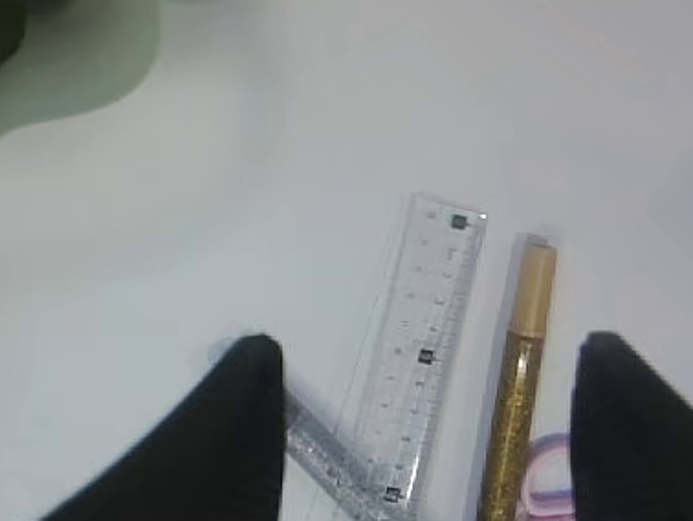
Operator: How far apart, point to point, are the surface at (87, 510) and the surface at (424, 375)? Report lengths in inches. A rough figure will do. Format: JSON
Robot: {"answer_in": 10}
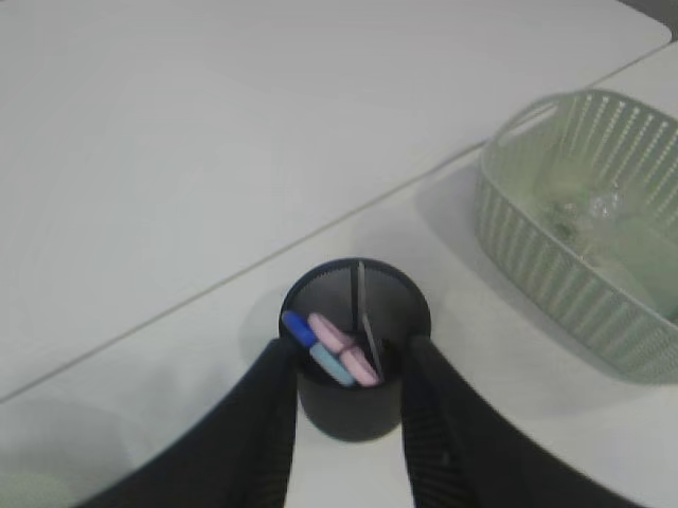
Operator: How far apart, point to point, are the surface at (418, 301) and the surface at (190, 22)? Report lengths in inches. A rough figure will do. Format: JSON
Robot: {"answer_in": 20}
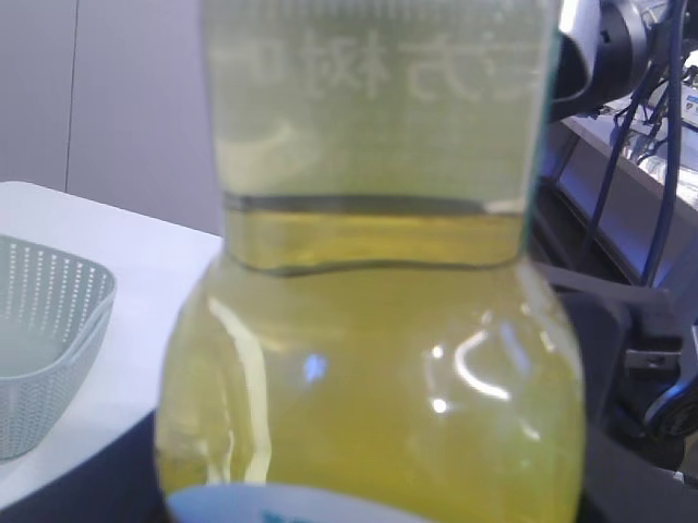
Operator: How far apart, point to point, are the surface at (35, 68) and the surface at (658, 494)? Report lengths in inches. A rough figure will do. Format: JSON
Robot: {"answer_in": 50}
